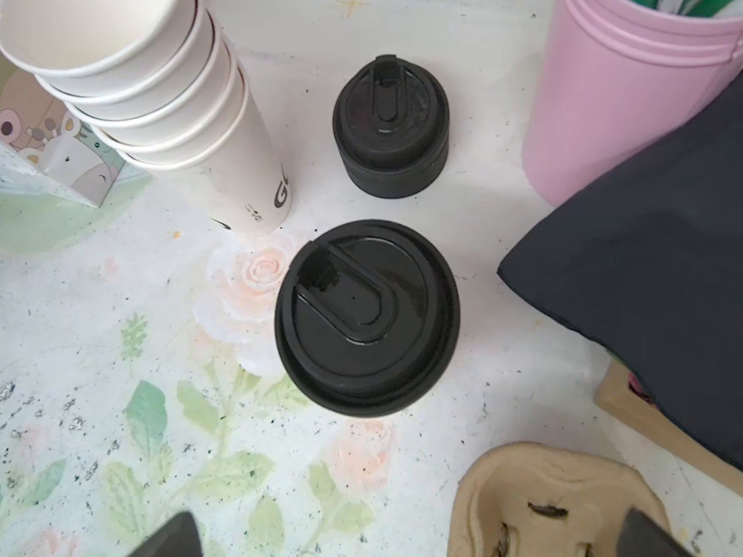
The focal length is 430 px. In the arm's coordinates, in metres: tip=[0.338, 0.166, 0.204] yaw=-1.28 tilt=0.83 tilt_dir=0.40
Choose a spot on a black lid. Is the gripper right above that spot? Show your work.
Black lid: at (366, 304)
Spot straight below the gripper: (446, 482)
Error right in the picture ≈ -0.027 m
Error up in the picture ≈ 0.073 m
Picture right, in the arm's axes = (cos(yaw), sin(yaw)) = (cos(-1.28), sin(-1.28)) = (0.287, -0.958)
Picture up, in the arm's axes = (-sin(yaw), cos(yaw)) = (0.958, 0.287)
Move = error right × picture right + error up × picture up = -0.027 × (0.287, -0.958) + 0.073 × (0.958, 0.287) = (0.062, 0.047) m
Goal = tip + move = (0.338, 0.166) + (0.062, 0.047) = (0.400, 0.213) m
Length of the move = √(0.062² + 0.047²) = 0.078 m
Lined up (within 0.02 m)? 0.078 ≥ 0.02, so no
